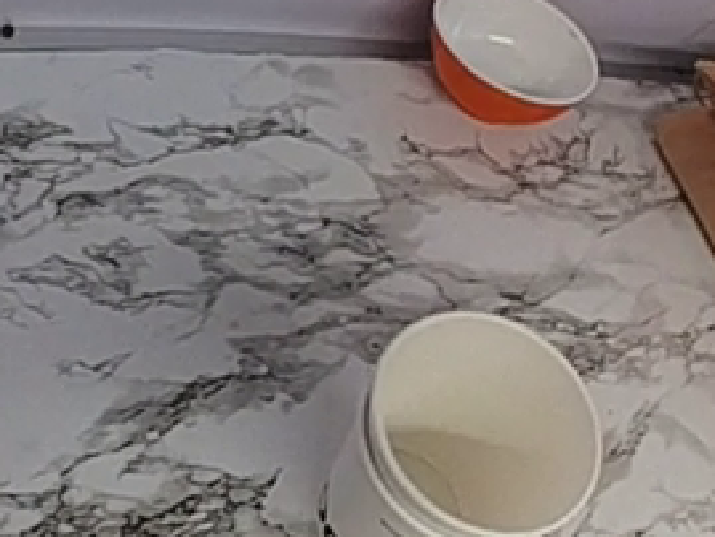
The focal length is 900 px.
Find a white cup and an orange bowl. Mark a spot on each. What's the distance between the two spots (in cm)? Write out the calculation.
White cup: at (466, 463), depth: about 39.3 cm
Orange bowl: at (501, 19), depth: about 60.3 cm
Gap across the image: about 26.2 cm
Depth gap = 60.3 - 39.3 = 21.0 cm
Straight-line distance = sqrt(gap across the image^2 + depth gap^2) = sqrt(26.2^2 + 21.0^2) = 33.6 cm
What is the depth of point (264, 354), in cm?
43.8
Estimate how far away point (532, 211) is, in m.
0.564
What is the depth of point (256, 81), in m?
0.542
